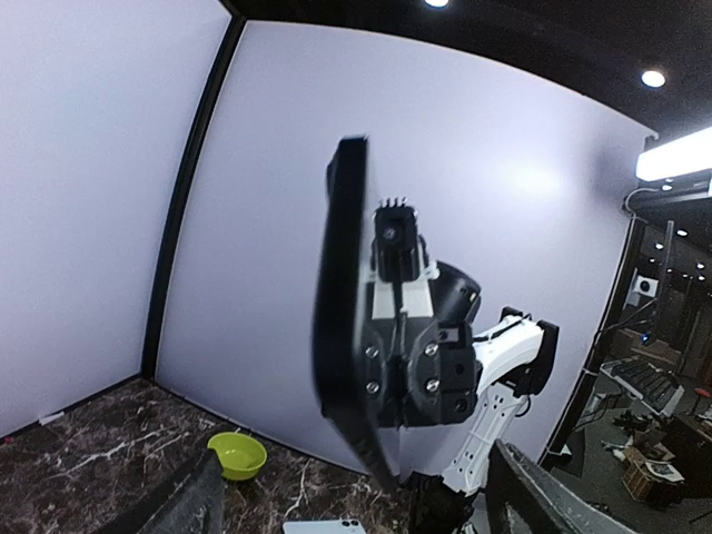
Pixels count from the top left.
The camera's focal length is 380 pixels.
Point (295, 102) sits 79.2 centimetres from the camera.
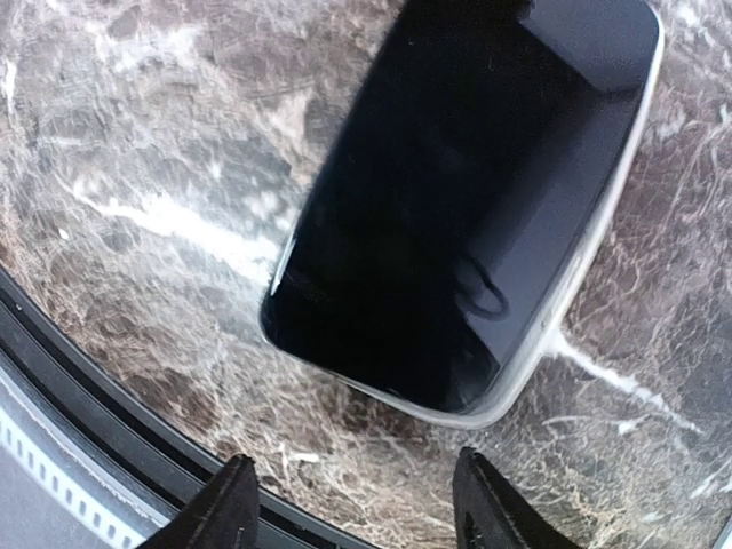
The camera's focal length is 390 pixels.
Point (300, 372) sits 12.7 centimetres from the camera.
